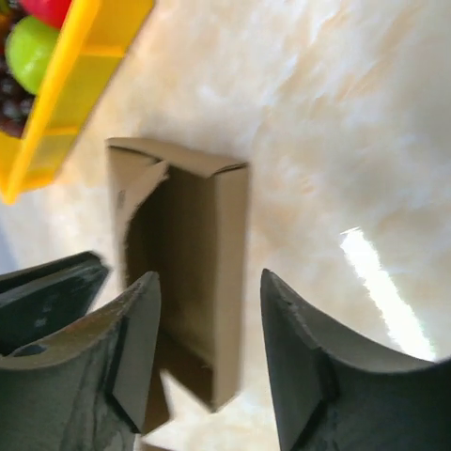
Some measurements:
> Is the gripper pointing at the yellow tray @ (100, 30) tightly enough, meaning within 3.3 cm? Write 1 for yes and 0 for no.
0
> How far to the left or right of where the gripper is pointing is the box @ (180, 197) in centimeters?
left: 2.5
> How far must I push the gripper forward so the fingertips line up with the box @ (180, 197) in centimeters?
11.7
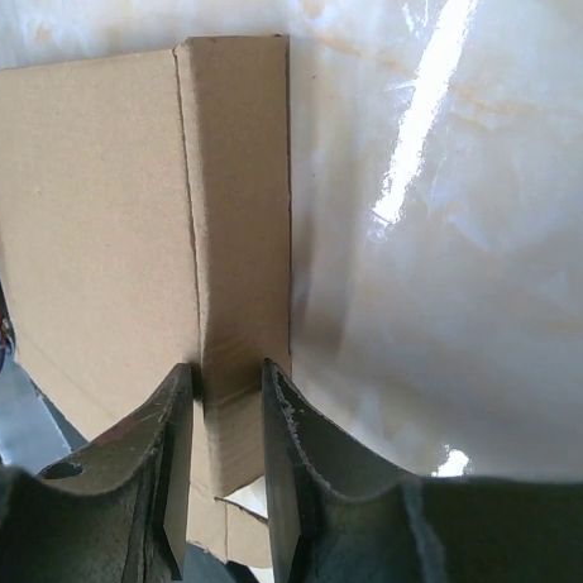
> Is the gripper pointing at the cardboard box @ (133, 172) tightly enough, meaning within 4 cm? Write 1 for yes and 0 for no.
0
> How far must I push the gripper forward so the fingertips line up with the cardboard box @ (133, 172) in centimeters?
3.6
